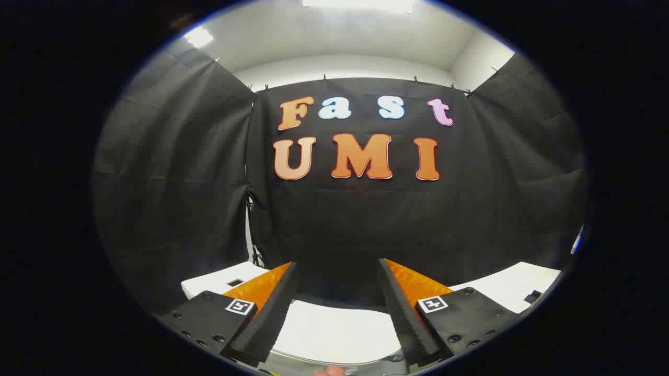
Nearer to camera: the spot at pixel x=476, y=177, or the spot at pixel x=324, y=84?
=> The spot at pixel x=476, y=177
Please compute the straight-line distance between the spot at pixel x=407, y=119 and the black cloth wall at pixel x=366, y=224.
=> Roughly 36.6 inches
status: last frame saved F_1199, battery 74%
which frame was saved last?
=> F_1199
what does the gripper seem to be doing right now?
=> nothing obvious, just held open and empty
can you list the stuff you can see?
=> gripper jaws, black curtains, colorful letters, square markers, white surface, ceiling lights
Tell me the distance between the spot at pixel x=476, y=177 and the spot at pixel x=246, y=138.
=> Roughly 77.2 inches
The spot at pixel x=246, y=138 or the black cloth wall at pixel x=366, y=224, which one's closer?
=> The black cloth wall at pixel x=366, y=224
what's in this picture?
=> a fisheye view of an open gripper with orange and black jaws over a white surface, facing black curtains with colorful letters on them.
